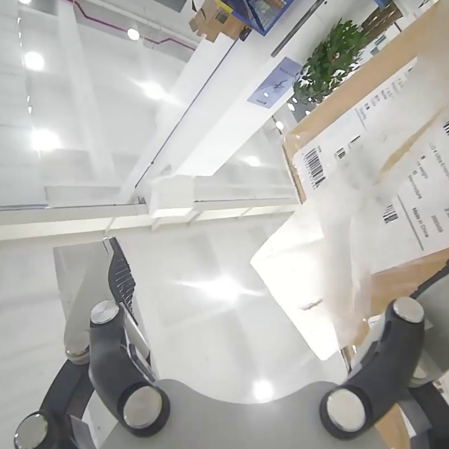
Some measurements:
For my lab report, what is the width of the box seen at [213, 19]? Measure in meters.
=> 0.41
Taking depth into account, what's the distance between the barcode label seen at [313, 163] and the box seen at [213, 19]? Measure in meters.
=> 3.27
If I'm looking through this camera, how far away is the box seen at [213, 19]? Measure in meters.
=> 2.78
